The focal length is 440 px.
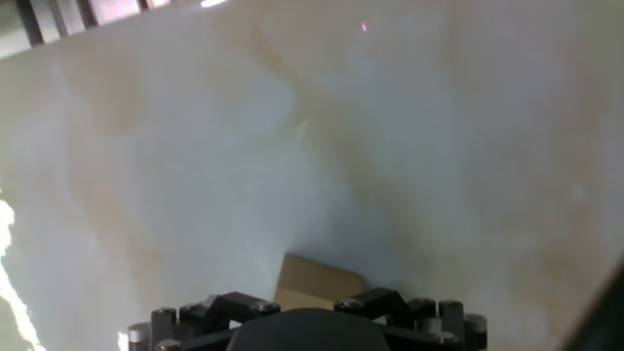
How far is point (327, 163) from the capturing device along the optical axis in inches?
12.15

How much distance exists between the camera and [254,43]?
0.299 meters

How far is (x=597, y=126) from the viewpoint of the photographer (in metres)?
0.306

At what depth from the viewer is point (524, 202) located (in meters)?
0.312

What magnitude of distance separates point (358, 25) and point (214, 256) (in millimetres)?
190

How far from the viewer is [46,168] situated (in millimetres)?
309

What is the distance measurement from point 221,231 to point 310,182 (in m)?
0.072

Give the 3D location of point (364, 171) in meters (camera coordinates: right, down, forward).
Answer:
(0.035, 0.000, 0.309)

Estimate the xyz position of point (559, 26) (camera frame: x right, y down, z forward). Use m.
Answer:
(0.165, -0.098, 0.298)

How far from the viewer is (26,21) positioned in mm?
298

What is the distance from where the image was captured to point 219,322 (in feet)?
0.476

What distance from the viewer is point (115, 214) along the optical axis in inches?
12.30

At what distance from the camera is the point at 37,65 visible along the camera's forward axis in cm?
30.1

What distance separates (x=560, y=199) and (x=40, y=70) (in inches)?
14.59

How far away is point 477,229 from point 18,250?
0.328 m

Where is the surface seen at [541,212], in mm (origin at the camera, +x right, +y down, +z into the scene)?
(160, 29, 313)

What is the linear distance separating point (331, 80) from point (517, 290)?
201 mm

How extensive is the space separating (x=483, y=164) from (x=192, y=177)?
0.204m
